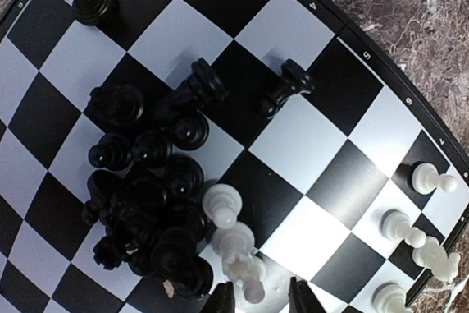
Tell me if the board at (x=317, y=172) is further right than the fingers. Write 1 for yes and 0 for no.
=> 1
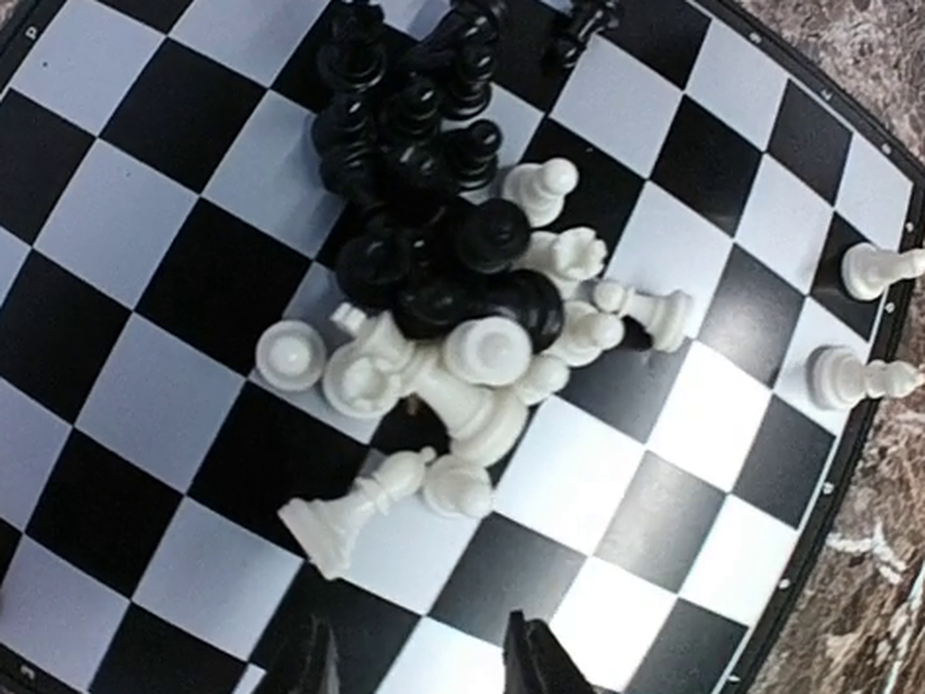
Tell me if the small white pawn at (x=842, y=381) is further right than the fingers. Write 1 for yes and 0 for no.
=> 1
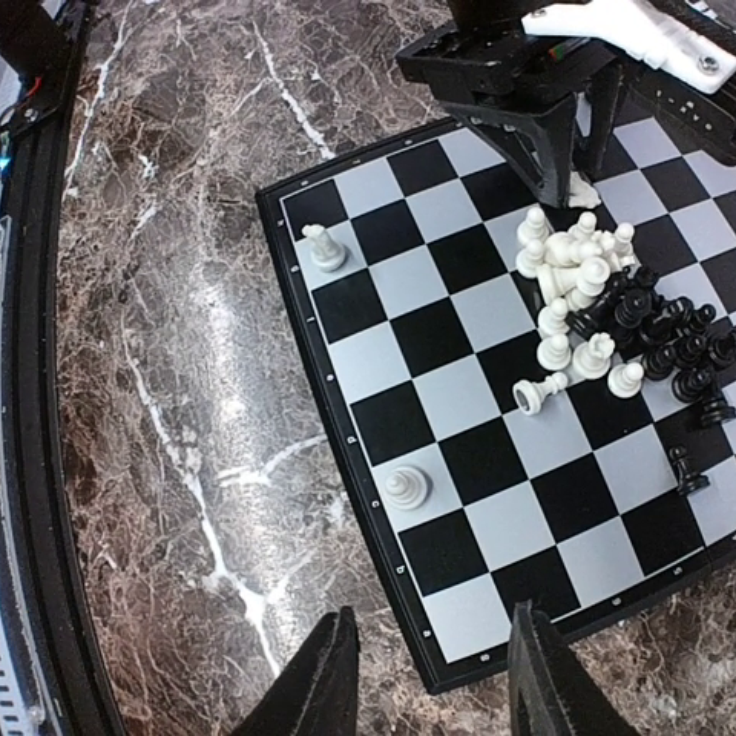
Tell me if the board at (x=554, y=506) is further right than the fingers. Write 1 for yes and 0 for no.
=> 1
